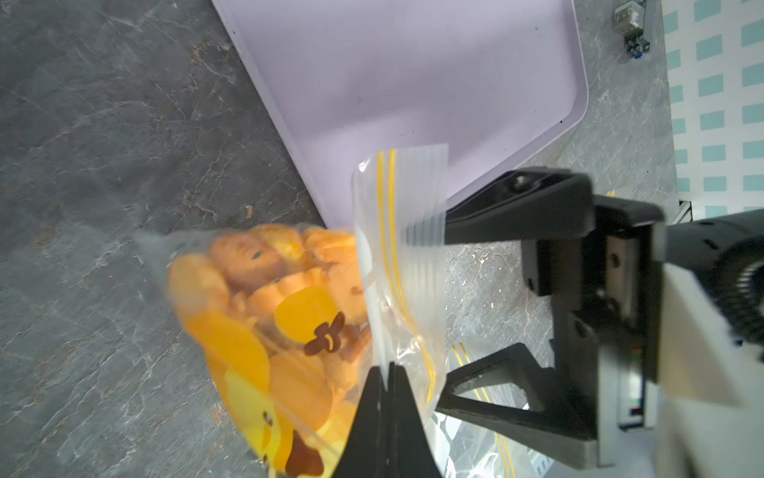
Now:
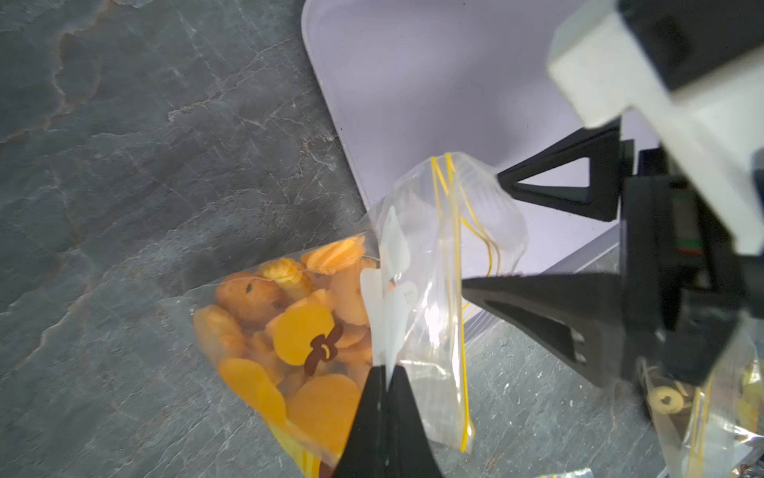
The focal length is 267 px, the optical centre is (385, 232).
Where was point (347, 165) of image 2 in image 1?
[248, 79]
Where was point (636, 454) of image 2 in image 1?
[546, 342]
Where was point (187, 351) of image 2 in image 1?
[83, 283]
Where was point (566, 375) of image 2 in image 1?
[486, 282]
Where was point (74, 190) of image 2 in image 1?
out of view
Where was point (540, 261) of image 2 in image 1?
[458, 179]
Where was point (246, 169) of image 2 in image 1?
[124, 79]
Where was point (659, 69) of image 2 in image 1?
moved
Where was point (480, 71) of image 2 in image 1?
out of view
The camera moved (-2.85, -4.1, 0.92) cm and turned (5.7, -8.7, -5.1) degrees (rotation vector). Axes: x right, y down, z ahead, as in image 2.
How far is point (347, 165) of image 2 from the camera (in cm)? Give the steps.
Match in image 1: (248, 79)
Lens distortion: small, but non-square pixels can throw off triangulation
Depth by eye ≈ 19.8 cm
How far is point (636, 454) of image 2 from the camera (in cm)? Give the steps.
Match in image 1: (546, 342)
Lens distortion: small, but non-square pixels can throw off triangulation
Depth by eye ≈ 30.7 cm
